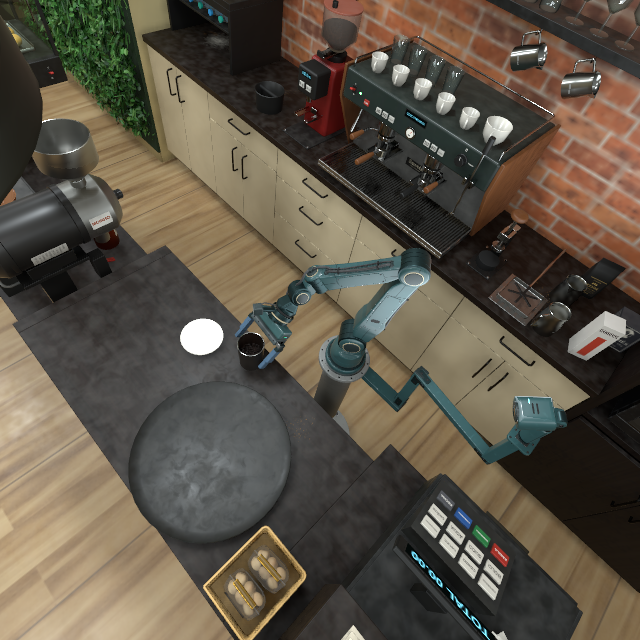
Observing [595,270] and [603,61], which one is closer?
[603,61]

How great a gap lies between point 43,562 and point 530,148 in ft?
8.35

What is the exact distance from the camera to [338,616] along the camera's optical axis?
744 mm

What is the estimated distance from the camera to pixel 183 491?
3.283 ft

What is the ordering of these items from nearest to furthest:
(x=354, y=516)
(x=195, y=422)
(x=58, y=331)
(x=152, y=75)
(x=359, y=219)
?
(x=354, y=516) → (x=195, y=422) → (x=58, y=331) → (x=359, y=219) → (x=152, y=75)

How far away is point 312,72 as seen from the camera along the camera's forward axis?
1.81m

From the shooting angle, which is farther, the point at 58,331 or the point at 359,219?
the point at 359,219

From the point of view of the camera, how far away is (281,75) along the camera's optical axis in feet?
7.84

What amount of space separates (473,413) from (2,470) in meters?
2.29

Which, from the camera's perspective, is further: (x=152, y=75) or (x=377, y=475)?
(x=152, y=75)

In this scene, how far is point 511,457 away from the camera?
2082 millimetres

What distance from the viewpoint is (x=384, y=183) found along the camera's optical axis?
1.90 meters

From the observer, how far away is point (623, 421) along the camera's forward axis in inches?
60.79

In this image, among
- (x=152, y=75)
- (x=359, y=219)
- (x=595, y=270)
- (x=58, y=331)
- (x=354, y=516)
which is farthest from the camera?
(x=152, y=75)

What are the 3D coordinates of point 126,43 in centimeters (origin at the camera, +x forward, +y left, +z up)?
(245.4, 115.5, 165.1)

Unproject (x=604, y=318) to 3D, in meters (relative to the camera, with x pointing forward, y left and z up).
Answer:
(1.443, -0.999, 0.005)

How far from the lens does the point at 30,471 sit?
1908 millimetres

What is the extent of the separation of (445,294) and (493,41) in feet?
3.37

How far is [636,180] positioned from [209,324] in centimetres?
165.7

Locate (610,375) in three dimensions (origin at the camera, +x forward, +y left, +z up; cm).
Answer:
(156.0, -110.2, -21.1)

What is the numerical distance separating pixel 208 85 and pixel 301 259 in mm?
1073

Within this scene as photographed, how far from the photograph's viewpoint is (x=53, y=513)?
183.1 centimetres

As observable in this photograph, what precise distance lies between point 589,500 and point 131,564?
2.04m
